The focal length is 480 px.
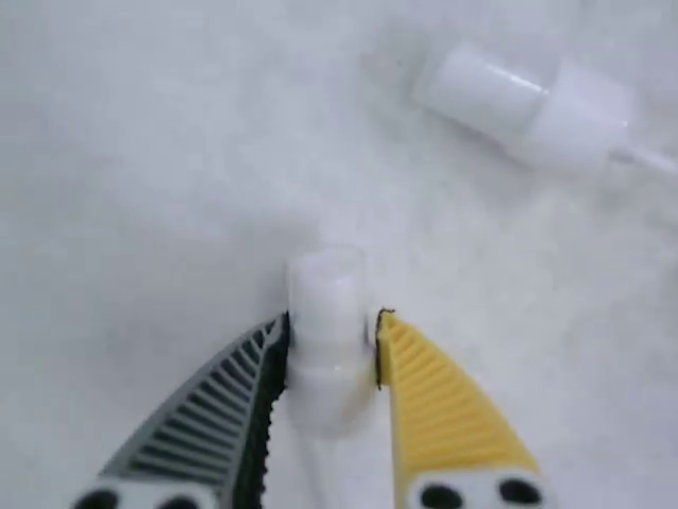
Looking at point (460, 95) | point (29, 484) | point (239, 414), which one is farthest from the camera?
point (29, 484)

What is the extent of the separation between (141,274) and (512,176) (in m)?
0.109

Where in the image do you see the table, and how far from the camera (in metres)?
[127, 139], 0.133 metres

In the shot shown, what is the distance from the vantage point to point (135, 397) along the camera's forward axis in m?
0.152

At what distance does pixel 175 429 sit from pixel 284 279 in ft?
0.192

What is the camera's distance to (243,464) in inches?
3.20

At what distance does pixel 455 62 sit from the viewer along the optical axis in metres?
0.119

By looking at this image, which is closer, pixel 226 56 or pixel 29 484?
pixel 226 56

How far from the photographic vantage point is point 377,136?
0.127 metres

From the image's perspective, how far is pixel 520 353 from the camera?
0.456ft

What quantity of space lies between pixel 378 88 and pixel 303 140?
0.078 ft

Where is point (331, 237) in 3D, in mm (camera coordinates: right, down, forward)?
(-3, -5, 134)

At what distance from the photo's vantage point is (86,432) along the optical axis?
0.157m

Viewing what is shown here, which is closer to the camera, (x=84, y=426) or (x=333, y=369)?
(x=333, y=369)

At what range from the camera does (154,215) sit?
0.137 meters

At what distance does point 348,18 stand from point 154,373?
0.383ft

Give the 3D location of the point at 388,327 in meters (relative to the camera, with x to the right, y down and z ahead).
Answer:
(0.012, 0.019, 0.123)

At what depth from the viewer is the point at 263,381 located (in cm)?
10.2
